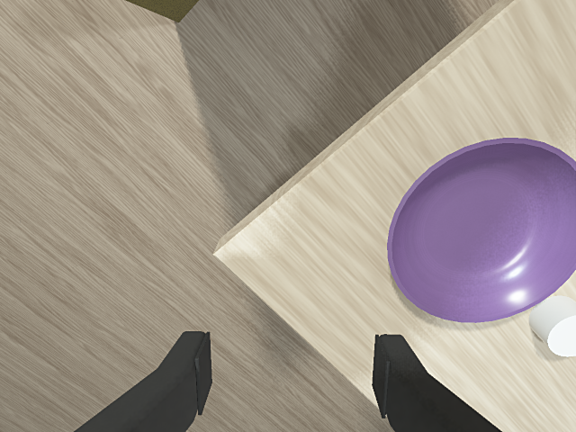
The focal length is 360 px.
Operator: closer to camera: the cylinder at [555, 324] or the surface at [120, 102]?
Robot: The cylinder at [555, 324]
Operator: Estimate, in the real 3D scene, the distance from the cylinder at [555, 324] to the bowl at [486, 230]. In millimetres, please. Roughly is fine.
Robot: 81 mm
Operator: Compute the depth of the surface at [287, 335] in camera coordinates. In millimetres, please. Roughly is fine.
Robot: 1181 mm
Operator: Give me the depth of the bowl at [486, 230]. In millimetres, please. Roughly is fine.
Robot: 240 mm
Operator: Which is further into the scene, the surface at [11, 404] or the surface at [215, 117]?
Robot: The surface at [11, 404]
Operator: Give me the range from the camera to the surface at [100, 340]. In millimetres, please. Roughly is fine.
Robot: 1201 mm
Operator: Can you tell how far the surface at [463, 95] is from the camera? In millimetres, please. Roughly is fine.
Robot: 213 mm
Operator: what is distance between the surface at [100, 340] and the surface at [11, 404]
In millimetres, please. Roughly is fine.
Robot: 479 mm
